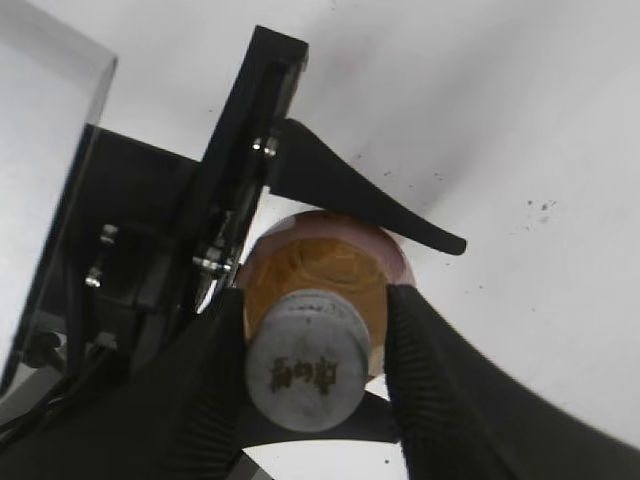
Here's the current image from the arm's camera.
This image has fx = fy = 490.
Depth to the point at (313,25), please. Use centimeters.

30.8 centimeters

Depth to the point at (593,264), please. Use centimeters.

31.4 centimeters

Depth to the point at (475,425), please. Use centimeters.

6.6 centimeters

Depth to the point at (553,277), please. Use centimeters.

31.7 centimeters

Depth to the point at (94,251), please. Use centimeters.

13.1 centimeters

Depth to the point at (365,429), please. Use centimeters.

15.7 centimeters

